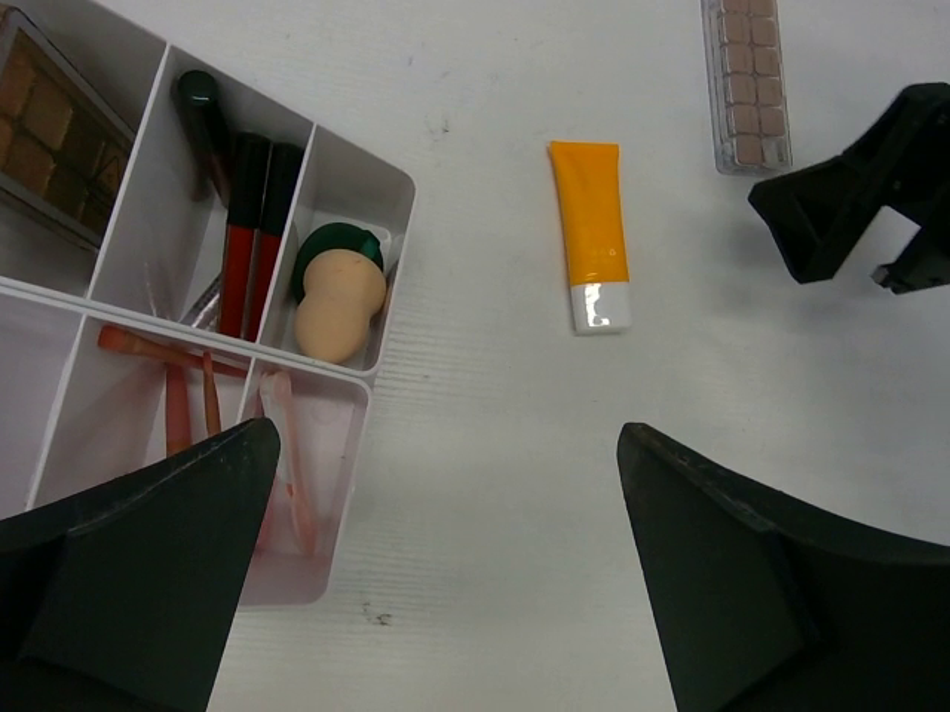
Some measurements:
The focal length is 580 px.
Query: If the picture were mirrored top-to-bottom, would the brown palette then sit nearer the bottom edge than the orange tube?
Result: yes
Query: Reading the image from its left edge, does the brown palette come later than the orange tube?
Result: no
Query: If the two objects switched spots, which would shift left in the camera's view, the green disc or the brown palette?
Result: the green disc
Query: When the orange tube and the green disc are slid together sideways, which edge of the green disc makes contact, right or left?
Result: right
